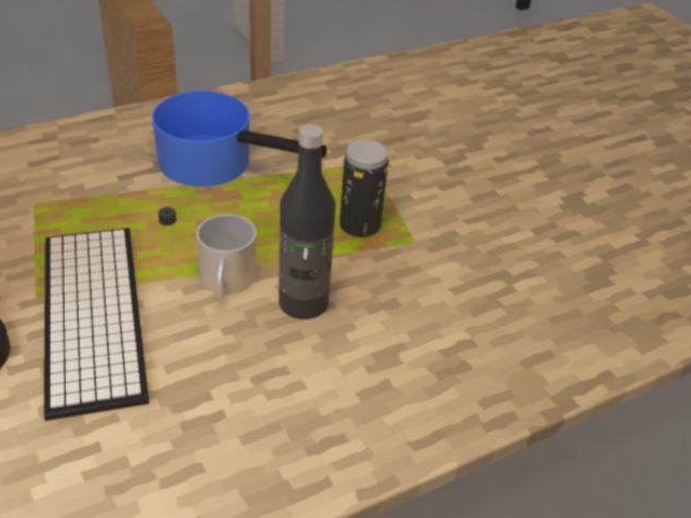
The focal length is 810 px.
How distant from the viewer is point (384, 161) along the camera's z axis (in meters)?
1.251

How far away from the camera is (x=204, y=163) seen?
1.380m

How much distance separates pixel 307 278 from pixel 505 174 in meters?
0.545

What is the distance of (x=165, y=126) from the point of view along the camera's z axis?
4.819ft

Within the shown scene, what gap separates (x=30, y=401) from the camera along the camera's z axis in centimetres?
104.1

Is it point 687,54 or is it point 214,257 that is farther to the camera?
point 687,54

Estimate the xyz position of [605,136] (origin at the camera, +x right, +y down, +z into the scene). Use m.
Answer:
(0.523, -0.247, 1.626)

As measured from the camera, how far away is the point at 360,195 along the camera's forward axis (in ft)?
4.177

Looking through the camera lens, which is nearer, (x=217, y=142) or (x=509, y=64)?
(x=217, y=142)

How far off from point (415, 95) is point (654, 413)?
105.2 cm

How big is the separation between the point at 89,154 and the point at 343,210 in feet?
1.643

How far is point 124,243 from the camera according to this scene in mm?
1261

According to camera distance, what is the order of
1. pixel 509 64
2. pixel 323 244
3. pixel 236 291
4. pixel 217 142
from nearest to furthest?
pixel 323 244, pixel 236 291, pixel 217 142, pixel 509 64

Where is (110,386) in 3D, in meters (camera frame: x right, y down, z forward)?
(-0.307, 0.167, 1.050)

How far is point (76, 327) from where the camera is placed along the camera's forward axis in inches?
44.13

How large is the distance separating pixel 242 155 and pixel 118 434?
1.921 feet

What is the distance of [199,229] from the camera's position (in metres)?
1.192

